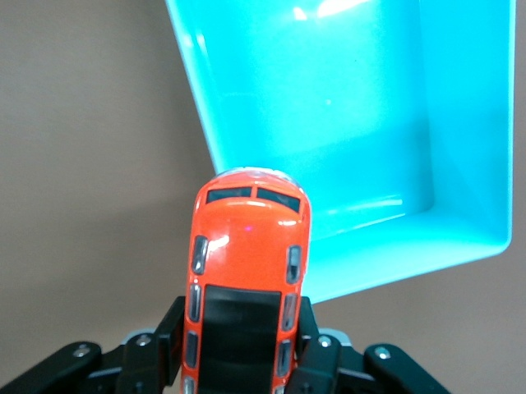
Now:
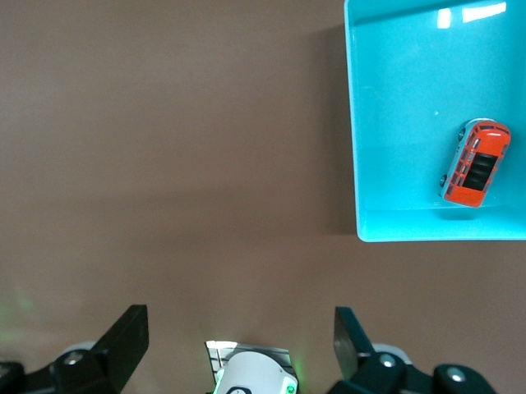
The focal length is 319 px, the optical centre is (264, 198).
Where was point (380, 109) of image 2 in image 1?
[256, 108]
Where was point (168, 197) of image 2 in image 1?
out of view
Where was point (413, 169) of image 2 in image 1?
[317, 184]
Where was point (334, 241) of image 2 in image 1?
hidden
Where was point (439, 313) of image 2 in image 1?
hidden
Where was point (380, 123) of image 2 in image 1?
[260, 128]
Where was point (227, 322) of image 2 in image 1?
out of view
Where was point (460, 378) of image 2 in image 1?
on the gripper
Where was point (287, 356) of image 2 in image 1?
out of view
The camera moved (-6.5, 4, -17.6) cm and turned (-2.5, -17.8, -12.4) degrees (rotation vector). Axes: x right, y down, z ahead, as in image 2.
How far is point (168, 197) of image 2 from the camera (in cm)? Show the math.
Match in image 1: out of view, so can't triangulate
Estimated depth ≈ 63.7 cm
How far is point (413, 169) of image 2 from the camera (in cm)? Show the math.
Match in image 1: (317, 184)
Lens distortion: small
With the camera's turn undone = (317, 184) rotated by (2.5, 17.8, 12.4) degrees = (431, 192)
Shift in y = 192 - 169 = 23 px
Pixels from centre = 192 - 198 = -6 px
Depth = (focal length * move down - pixels from centre * move ahead) / shift = (319 * 4 - (-6) * (-17.6)) / 23 = (1276 - 105.6) / 23 = 1170.4 / 23 = 50.9 cm
